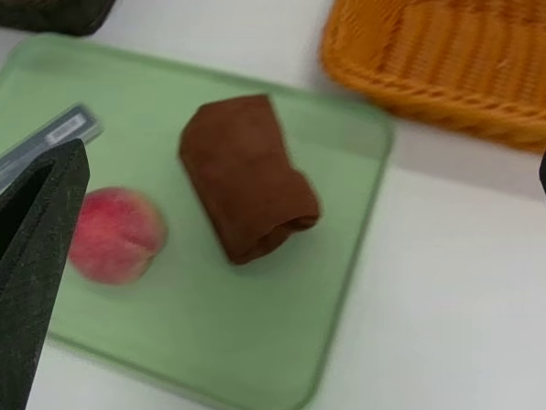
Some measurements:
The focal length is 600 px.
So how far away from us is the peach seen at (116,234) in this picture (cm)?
About 40.9 cm
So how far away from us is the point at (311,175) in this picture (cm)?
About 48.7 cm
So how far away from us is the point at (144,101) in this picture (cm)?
About 53.7 cm
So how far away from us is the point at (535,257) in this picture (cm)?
About 44.1 cm
